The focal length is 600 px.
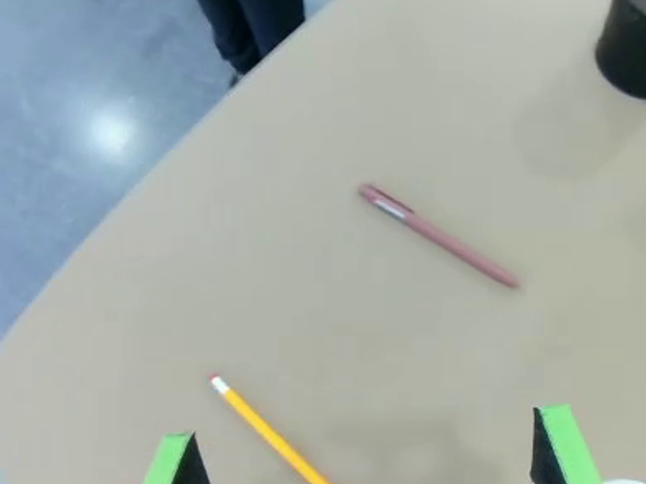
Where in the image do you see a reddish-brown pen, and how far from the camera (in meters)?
(438, 233), 0.443 meters

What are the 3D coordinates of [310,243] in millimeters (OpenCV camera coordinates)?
(-10, 1, 464)

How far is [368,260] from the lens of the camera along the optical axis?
45.1 cm

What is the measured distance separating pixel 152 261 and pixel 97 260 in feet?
0.18

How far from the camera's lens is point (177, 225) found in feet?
1.61

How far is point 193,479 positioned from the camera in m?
0.14

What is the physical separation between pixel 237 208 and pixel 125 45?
1.57 m

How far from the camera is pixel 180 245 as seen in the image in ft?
1.59

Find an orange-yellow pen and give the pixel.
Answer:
[300,463]

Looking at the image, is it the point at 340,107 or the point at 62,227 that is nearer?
the point at 340,107

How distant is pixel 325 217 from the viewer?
0.47 m

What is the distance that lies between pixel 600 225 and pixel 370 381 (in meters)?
0.21

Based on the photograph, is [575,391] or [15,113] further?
[15,113]

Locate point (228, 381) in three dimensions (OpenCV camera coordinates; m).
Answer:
(-0.071, 0.103, 0.439)

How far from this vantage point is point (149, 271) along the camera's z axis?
0.48 metres

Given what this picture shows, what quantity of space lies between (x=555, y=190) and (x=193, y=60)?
149.7 centimetres

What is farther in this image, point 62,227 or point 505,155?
point 62,227

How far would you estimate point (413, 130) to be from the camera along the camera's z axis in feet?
1.57

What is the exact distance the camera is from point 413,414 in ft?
1.33
